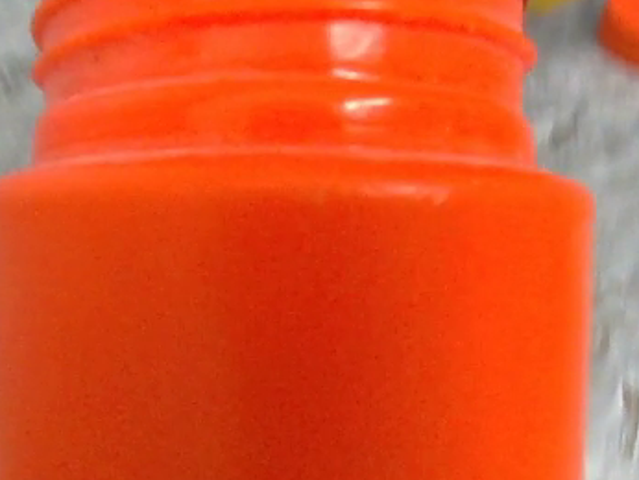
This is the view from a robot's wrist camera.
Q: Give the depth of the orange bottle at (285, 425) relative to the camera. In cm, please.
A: 4.9 centimetres.
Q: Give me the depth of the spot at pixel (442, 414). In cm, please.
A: 5.2 centimetres.
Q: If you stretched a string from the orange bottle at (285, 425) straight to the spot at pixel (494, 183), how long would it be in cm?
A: 2.3 centimetres.
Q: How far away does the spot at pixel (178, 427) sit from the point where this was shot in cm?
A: 5.0 centimetres.
